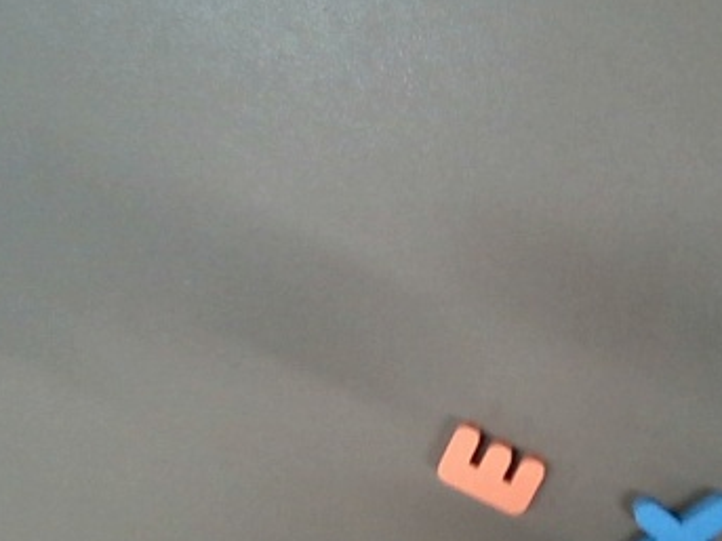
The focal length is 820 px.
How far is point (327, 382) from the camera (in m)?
0.27
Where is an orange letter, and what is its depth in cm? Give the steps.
Location: (468, 468)
Opposite edges: (446, 448), (533, 491)
Apparent size = √((533 − 446)² + (491 − 448)²) = 97 px
Real size ≈ 3.1 cm
Distance from the camera = focal length × real size ÷ apparent size = 820 × 3.1 ÷ 97 = 26.2 cm
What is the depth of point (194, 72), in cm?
24.9
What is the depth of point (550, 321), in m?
0.26
